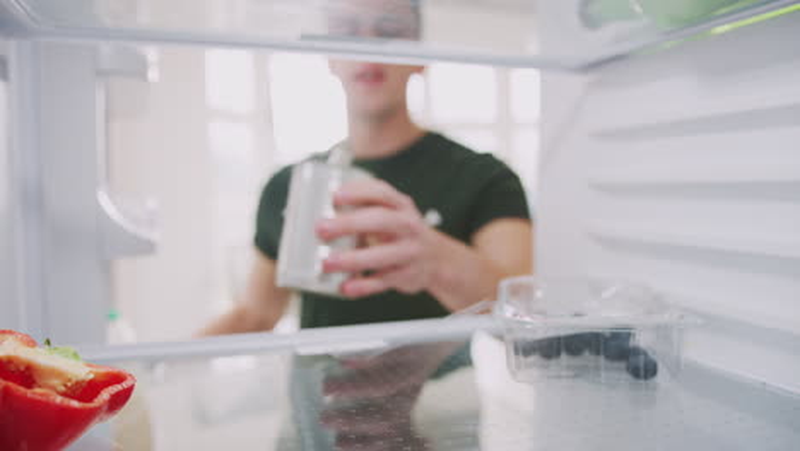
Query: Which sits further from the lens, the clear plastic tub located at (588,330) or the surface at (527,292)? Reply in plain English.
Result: The farther one is the surface at (527,292).
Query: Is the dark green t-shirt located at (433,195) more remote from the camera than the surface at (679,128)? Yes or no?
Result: yes
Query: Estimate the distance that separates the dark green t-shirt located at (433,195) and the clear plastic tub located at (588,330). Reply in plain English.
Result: 60.5 centimetres or so.
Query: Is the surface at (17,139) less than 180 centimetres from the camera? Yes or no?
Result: yes
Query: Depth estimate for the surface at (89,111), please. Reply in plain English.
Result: Approximately 93.2 centimetres.
